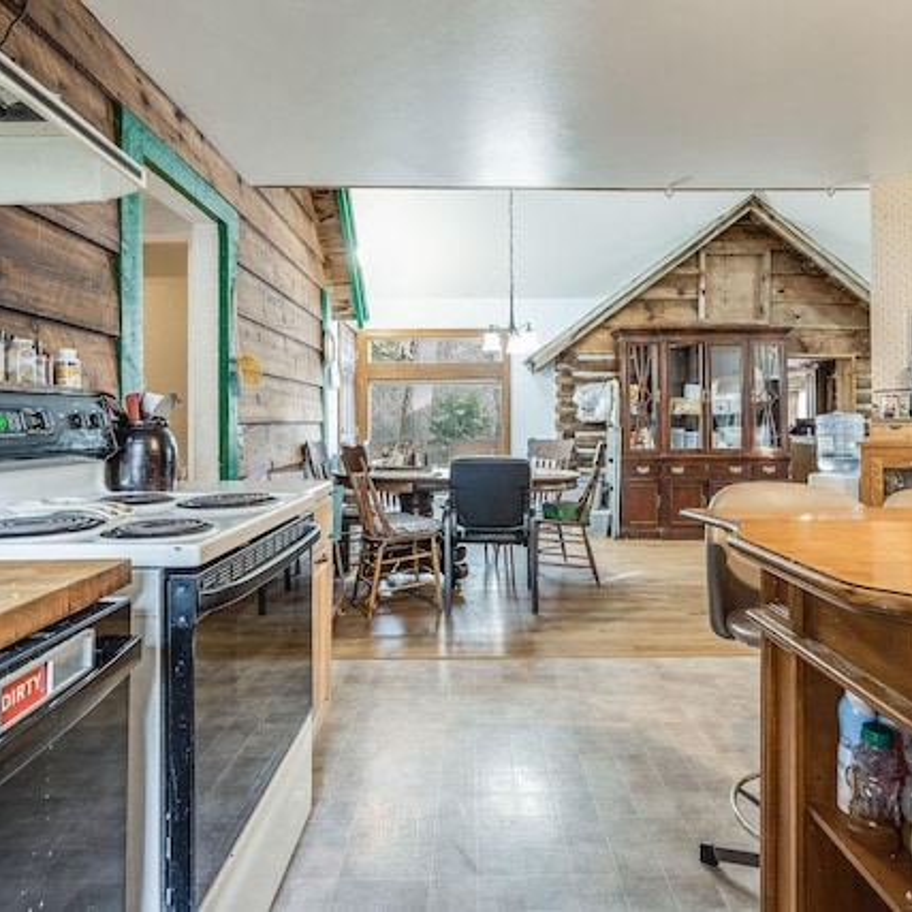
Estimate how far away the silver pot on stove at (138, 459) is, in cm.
183.4
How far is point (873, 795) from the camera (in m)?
1.061
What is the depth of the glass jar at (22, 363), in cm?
156.9
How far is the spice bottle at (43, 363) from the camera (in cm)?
165.1
